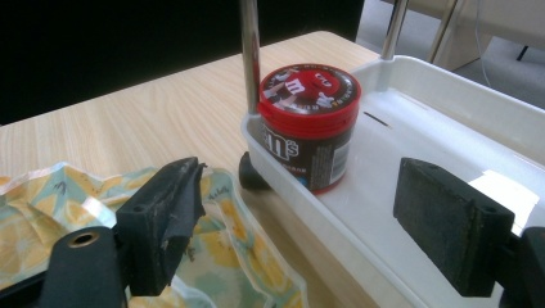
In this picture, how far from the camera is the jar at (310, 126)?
6.3 inches

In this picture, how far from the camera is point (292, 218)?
9.4 inches

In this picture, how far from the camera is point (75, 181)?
7.9 inches

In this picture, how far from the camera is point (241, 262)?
7.2 inches

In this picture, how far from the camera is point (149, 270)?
2.5 inches

